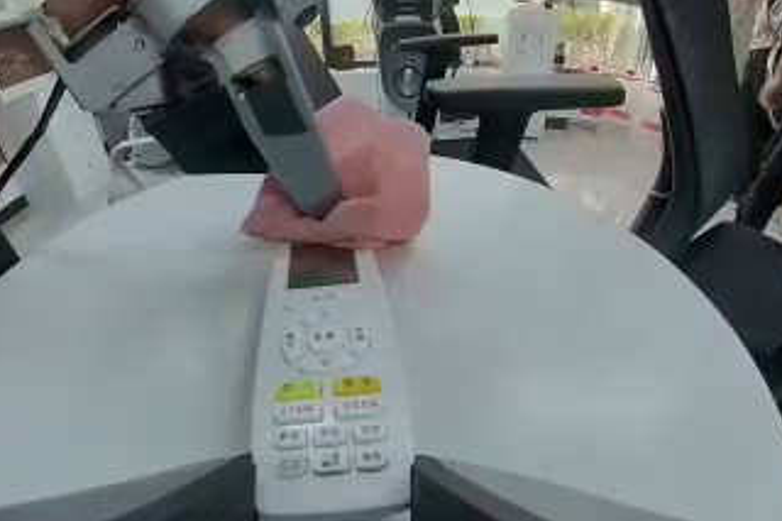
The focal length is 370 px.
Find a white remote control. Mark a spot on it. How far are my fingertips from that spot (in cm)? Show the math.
Where the fingertips would meet: at (314, 452), depth ≈ 10.7 cm
White remote control: at (331, 375), depth ≈ 12.6 cm
Ahead = object depth − fingertip depth = 12.6 − 10.7 = 1.9 cm
Right of the fingertips ≈ 0.5 cm
Down from the fingertips ≈ -1.9 cm
Distance = √(ahead² + right² + down²) = √(1.9² + 0.5² + (-1.9)²) = 2.7 cm
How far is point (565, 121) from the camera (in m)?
2.311
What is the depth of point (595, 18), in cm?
215.2
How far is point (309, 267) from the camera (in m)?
0.185
